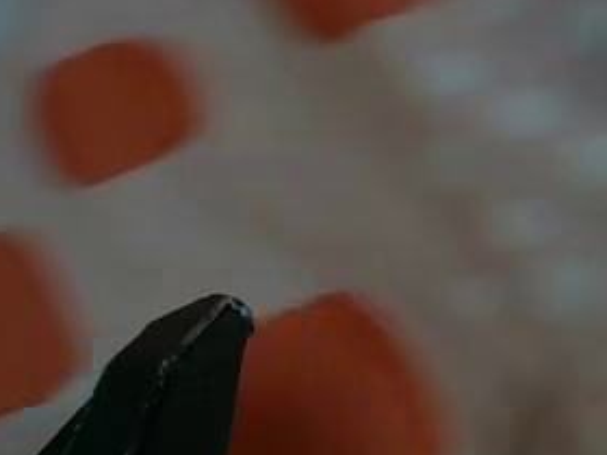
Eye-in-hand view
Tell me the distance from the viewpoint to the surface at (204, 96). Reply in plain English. 24 cm.
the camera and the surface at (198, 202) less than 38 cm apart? yes
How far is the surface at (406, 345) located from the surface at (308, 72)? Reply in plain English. Looks like 7 cm.
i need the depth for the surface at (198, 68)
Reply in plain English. I'd say 25 cm.
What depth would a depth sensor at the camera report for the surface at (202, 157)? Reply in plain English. Approximately 24 cm.
